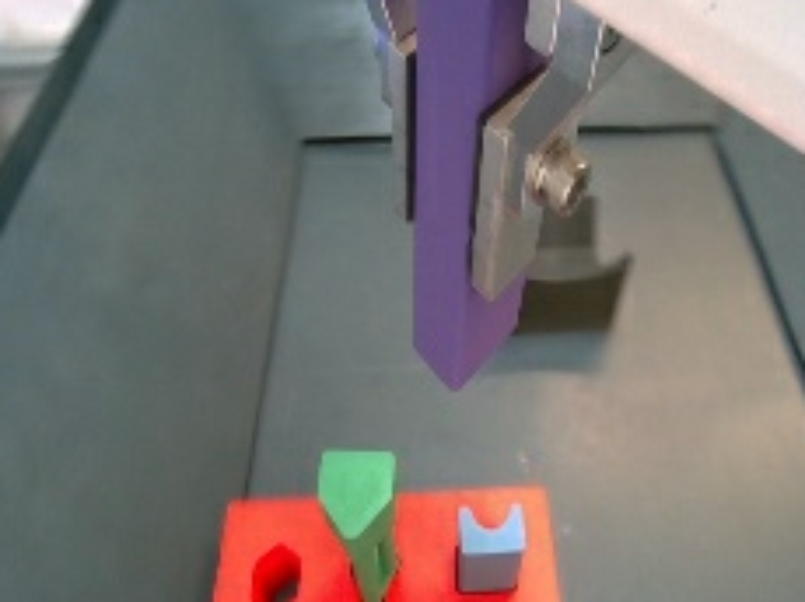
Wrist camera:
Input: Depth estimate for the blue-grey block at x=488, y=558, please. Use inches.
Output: 13.0 in
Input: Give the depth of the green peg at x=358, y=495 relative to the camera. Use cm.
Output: 28.7 cm
